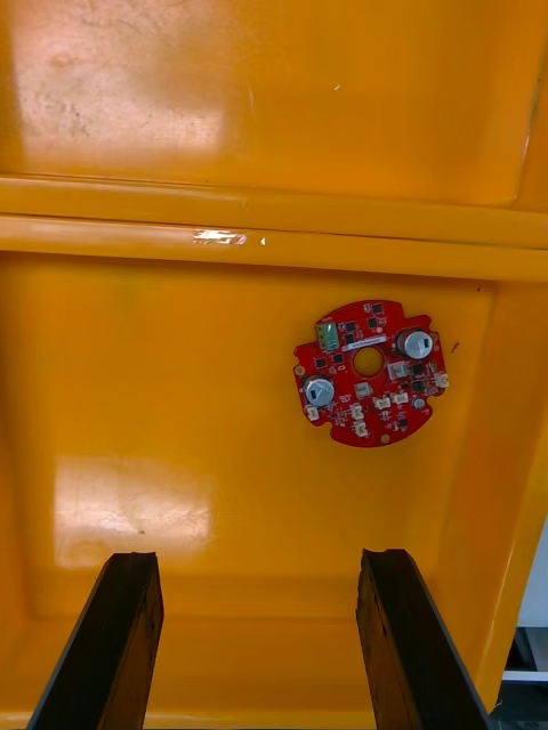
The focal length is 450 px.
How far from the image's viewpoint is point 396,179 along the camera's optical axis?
0.252m

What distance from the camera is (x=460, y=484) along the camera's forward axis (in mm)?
302

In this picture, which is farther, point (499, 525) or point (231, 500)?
point (231, 500)

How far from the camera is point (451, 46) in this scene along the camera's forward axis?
0.766ft

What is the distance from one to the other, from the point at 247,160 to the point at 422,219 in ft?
0.345

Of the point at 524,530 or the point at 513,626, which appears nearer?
the point at 524,530

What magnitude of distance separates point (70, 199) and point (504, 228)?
189 millimetres

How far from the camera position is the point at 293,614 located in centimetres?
33.7

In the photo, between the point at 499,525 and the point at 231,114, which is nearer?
the point at 231,114

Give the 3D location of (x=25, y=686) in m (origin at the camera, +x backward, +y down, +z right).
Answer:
(-0.288, 0.216, -0.154)

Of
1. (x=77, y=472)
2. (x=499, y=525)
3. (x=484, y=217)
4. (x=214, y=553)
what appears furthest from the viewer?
(x=214, y=553)

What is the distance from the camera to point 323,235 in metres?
0.197

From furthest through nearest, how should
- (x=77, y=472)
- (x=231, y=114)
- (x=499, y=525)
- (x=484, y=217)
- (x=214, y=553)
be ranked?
(x=214, y=553) > (x=77, y=472) > (x=499, y=525) > (x=231, y=114) > (x=484, y=217)

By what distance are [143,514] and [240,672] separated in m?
0.125

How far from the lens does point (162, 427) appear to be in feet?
0.948

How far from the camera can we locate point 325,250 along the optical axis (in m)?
0.198

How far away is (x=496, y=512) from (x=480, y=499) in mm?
17

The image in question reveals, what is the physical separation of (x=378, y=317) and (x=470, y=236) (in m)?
0.082

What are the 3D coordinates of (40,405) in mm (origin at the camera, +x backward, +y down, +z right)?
(-282, 33, -141)

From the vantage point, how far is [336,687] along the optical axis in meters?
0.294

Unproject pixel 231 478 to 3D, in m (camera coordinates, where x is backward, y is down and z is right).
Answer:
(-0.301, 0.084, -0.021)

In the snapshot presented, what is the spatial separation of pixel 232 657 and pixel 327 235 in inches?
11.47

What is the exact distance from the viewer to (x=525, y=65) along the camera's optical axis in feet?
0.779
